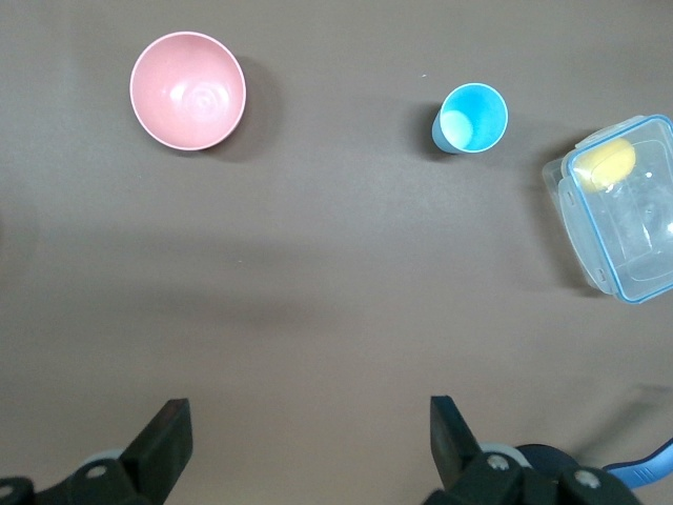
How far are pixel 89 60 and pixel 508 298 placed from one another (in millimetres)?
640

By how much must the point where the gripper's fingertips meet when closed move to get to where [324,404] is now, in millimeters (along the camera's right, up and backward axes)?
(-10, -153, -411)

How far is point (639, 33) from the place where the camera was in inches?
20.68

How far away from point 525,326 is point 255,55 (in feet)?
1.695

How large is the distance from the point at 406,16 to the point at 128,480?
57.0 centimetres

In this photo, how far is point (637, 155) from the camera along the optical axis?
1.617 feet

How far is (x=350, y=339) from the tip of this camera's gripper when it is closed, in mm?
406

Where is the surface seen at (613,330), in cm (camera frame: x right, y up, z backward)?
(38.7, -10.8, -56.9)

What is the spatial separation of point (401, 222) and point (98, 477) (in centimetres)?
48.1

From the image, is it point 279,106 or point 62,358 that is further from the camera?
point 62,358

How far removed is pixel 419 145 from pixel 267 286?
10.92 inches

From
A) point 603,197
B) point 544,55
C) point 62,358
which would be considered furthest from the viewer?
point 62,358

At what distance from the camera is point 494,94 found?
1.547 feet

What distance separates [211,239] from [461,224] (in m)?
0.337

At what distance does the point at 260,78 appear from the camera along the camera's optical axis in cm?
52.6

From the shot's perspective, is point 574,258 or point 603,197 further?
point 574,258

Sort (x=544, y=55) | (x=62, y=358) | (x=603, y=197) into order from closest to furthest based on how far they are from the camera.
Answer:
(x=603, y=197) < (x=544, y=55) < (x=62, y=358)

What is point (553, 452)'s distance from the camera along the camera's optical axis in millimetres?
578

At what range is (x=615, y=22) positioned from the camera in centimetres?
52.3

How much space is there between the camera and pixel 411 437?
58.3 cm

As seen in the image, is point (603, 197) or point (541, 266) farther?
point (541, 266)

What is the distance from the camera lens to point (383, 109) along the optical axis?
53.3cm

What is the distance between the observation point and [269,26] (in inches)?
20.43

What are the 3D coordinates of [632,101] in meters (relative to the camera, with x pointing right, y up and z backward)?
(0.389, 0.203, -0.535)

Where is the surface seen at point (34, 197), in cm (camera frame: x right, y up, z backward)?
(-40.8, 7.6, -53.9)

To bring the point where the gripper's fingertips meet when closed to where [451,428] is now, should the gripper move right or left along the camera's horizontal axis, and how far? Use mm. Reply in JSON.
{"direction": "right", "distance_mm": 45}

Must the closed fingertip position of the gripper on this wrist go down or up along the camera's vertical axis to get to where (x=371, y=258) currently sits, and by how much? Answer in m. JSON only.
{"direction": "up", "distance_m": 0.054}
